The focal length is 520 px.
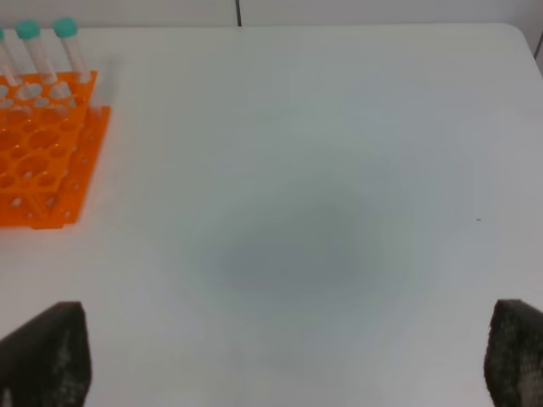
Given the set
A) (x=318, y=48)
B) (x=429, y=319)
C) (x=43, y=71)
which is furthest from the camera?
(x=318, y=48)

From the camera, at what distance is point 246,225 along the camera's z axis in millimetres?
471

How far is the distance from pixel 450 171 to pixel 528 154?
0.083 metres

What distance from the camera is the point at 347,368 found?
38.0cm

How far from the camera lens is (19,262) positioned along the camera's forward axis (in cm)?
45.2

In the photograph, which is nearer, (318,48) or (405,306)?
(405,306)

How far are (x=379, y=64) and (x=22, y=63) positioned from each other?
17.22 inches

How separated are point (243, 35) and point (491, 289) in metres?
0.441

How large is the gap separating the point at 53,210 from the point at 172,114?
0.172m

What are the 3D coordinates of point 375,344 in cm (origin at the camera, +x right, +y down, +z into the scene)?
(7.7, 10.6, 39.2)

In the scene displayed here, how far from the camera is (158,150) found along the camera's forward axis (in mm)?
538

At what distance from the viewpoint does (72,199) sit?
0.485 meters

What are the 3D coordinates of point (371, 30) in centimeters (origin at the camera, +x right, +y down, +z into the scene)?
(12.7, -22.6, 67.4)

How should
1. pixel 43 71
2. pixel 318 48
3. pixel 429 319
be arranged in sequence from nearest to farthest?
pixel 429 319 < pixel 43 71 < pixel 318 48

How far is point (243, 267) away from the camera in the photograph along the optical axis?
0.441 metres

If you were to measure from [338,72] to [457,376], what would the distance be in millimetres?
375

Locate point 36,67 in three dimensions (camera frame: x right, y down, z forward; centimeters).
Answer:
(-22.3, -12.9, 49.2)

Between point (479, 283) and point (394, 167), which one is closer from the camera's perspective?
point (479, 283)

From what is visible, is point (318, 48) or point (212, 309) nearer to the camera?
point (212, 309)

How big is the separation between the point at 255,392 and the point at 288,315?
0.212 feet

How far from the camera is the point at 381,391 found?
369 millimetres

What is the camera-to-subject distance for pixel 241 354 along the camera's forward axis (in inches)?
15.34

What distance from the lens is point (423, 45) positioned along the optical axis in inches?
25.49
